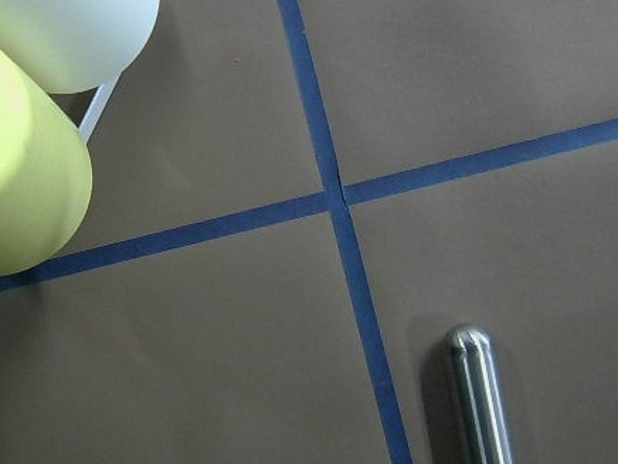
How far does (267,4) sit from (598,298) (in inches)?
8.47

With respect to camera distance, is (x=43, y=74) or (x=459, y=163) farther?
(x=459, y=163)

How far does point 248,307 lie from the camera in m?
0.322

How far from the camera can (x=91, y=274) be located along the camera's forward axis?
32.2 cm

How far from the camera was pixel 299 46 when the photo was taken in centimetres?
32.6

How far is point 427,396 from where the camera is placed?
0.322 m

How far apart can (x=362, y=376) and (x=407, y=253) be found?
6.4 centimetres

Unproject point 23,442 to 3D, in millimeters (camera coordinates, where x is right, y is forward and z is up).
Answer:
(-141, 319, -104)

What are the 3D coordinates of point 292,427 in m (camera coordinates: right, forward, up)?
(-0.008, 0.321, -0.095)

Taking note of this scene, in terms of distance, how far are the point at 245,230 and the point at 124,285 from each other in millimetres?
66

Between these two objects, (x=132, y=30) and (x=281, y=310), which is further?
(x=281, y=310)

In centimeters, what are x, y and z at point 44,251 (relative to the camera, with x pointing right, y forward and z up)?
(-9.4, 23.1, -0.7)

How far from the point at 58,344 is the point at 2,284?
0.135 ft

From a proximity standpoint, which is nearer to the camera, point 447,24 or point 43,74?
point 43,74

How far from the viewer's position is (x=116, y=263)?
0.322 meters

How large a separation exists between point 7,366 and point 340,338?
6.52 inches

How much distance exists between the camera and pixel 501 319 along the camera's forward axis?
0.323 meters

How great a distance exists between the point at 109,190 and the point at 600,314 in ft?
0.806

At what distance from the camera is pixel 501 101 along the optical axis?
32.6cm

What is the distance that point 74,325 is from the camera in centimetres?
32.1

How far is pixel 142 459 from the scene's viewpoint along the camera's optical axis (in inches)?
12.58
